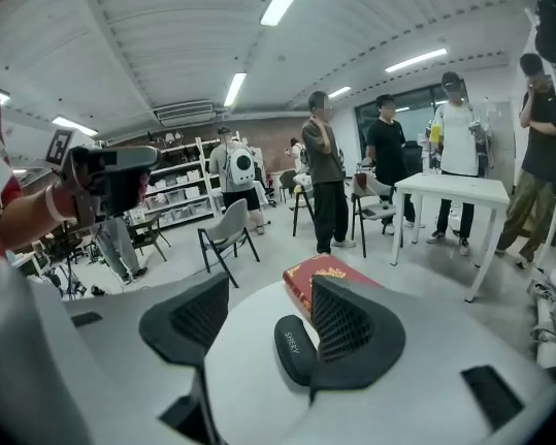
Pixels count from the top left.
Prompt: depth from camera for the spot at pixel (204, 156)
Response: Roughly 330.3 cm from the viewpoint.

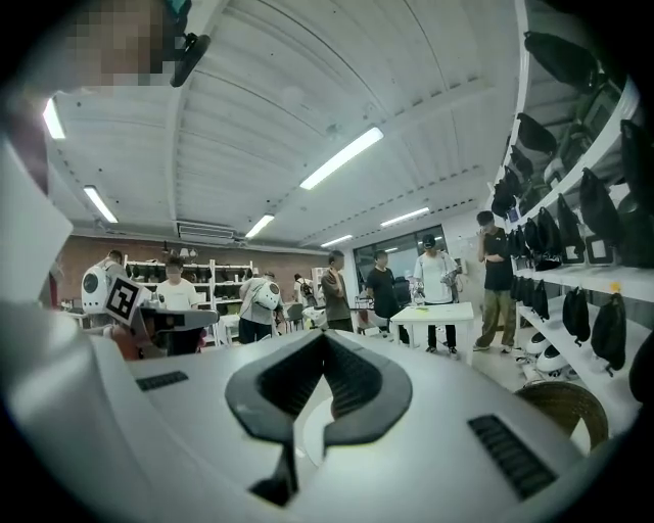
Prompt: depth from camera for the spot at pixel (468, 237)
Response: Roughly 318.7 cm from the viewpoint.

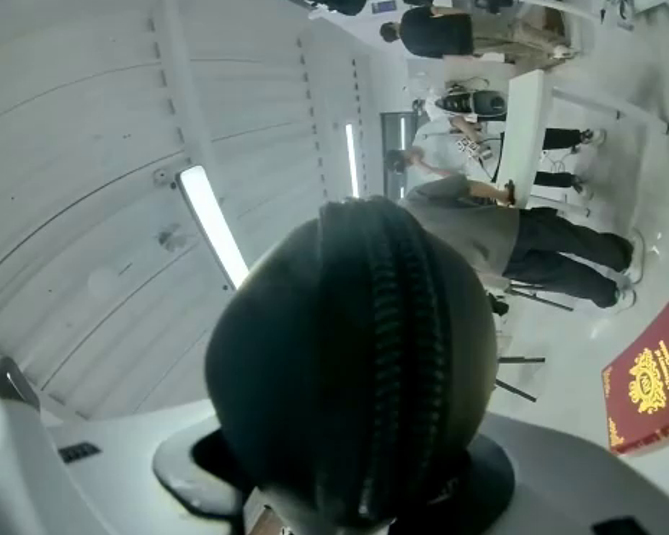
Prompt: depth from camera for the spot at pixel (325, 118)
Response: Roughly 273.6 cm from the viewpoint.

